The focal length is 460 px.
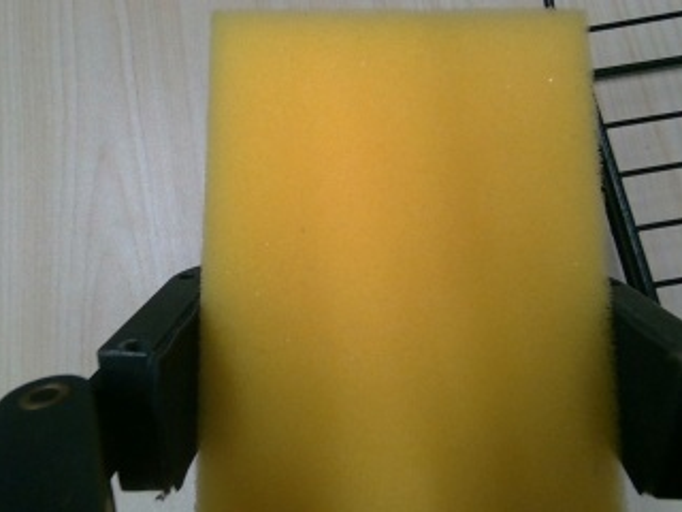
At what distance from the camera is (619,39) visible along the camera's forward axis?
19.3 cm

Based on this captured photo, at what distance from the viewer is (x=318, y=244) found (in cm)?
6.8

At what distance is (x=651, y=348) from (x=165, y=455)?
6.7 cm

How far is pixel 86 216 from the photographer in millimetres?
182

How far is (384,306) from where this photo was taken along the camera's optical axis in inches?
2.62

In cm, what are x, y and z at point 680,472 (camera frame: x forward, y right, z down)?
(6.1, 4.5, 2.9)

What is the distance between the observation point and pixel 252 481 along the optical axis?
6.7cm

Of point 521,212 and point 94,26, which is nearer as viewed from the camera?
point 521,212

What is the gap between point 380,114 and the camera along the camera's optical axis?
70 mm

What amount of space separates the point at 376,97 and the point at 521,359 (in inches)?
1.74

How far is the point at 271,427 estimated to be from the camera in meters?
0.066

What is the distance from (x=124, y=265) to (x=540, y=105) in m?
0.159

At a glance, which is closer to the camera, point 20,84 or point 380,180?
point 380,180

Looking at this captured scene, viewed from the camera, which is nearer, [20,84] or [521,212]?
[521,212]

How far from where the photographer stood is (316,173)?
0.069 m

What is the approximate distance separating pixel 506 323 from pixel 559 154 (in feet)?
0.087

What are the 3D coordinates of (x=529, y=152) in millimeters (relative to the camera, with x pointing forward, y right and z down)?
(69, 28, -15)

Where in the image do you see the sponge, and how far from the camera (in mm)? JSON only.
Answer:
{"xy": [406, 265], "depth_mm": 67}
